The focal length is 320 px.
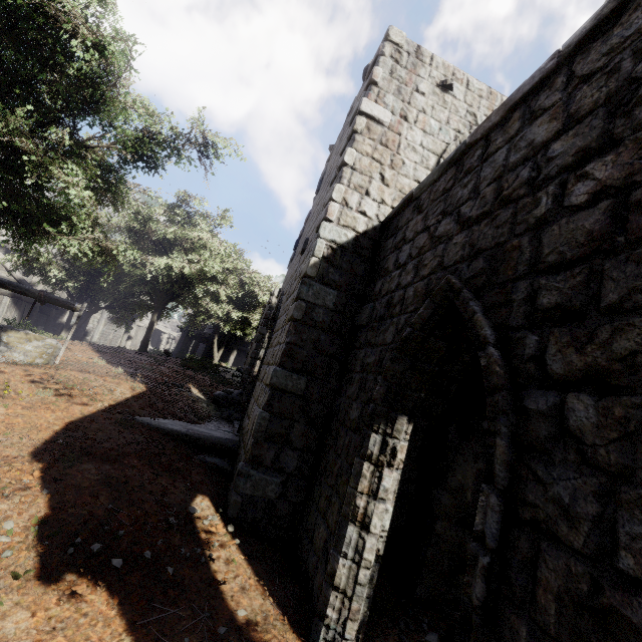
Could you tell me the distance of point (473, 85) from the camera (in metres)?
7.64

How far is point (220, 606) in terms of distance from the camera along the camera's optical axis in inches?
139

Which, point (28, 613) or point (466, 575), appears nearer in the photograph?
point (466, 575)

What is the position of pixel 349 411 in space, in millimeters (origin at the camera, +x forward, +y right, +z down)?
(4809, 428, 1360)

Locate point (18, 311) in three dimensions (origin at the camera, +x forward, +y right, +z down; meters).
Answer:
(18.38, -17.31, -0.55)

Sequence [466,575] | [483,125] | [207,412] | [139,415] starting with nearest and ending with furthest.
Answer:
[466,575], [483,125], [139,415], [207,412]

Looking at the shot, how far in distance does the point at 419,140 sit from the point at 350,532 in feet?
24.2

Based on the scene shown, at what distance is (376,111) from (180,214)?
12.2 meters

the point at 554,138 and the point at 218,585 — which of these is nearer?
the point at 554,138

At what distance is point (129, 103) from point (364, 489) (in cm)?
917

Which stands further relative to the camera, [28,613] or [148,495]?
[148,495]

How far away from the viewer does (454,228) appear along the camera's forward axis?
3.72 m

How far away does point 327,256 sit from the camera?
19.9 ft

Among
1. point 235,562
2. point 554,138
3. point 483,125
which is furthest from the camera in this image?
point 235,562

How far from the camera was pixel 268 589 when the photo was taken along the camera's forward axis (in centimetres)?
404

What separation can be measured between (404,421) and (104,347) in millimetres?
14969

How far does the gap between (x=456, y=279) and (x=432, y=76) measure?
6.68m

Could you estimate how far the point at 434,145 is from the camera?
279 inches

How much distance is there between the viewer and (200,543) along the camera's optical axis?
4.21 metres

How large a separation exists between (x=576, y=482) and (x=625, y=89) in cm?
258

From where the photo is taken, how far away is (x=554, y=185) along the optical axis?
251cm

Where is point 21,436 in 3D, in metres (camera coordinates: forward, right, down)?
(4.86, -4.53, 1.75)

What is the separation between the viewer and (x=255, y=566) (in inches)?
171
